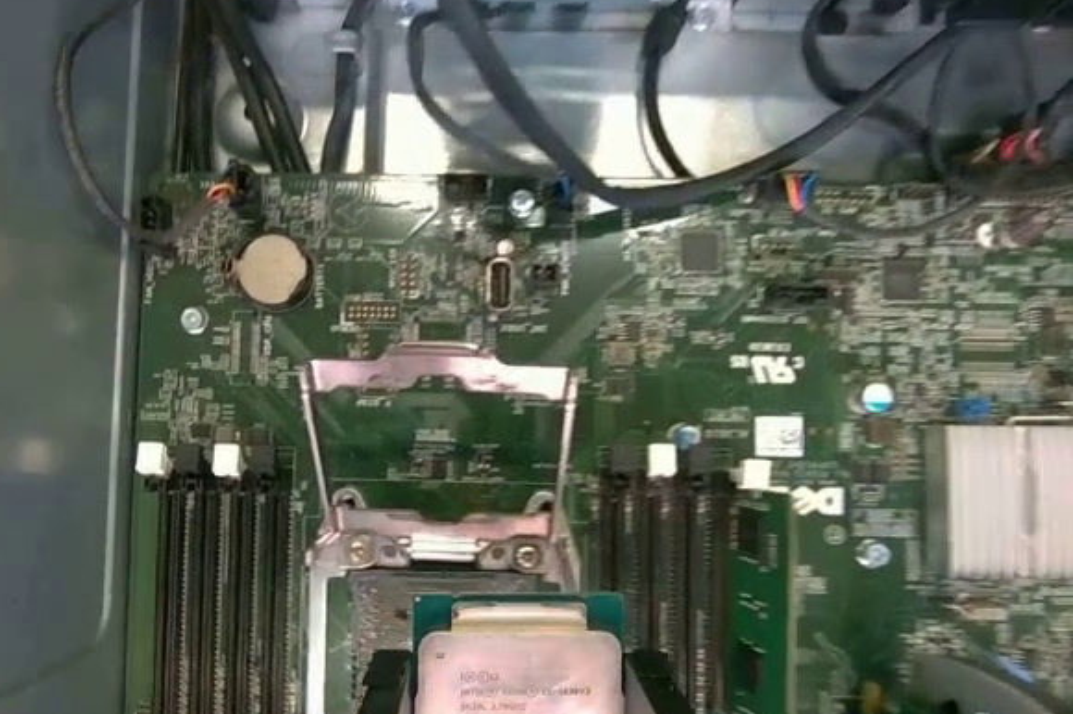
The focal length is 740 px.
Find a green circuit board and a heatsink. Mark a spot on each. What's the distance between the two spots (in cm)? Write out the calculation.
Green circuit board: at (726, 322), depth ≈ 21.0 cm
Heatsink: at (1001, 496), depth ≈ 19.6 cm
Offset across the image ≈ 8.5 cm
Depth offset = 21.0 − 19.6 = 1.4 cm
Distance = √(offset across the image² + depth offset²) = √(8.5² + 1.4²) = 8.6 cm
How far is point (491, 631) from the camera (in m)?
0.154
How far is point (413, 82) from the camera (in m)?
0.230
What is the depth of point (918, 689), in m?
0.179
